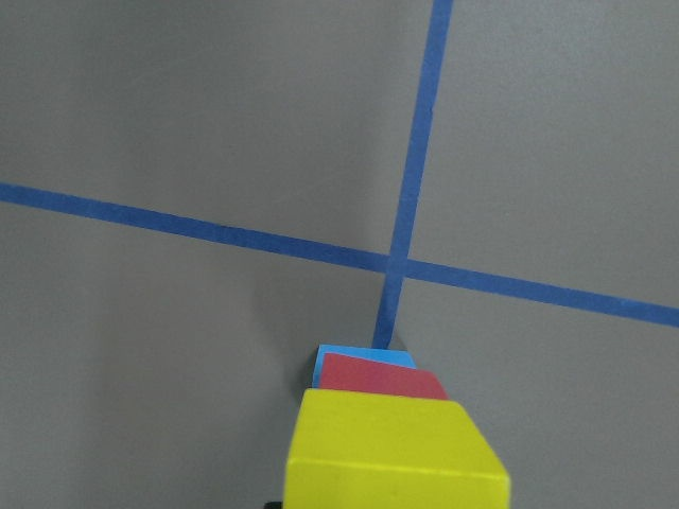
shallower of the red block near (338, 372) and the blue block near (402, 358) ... the red block
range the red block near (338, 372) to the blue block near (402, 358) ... 5.3 cm
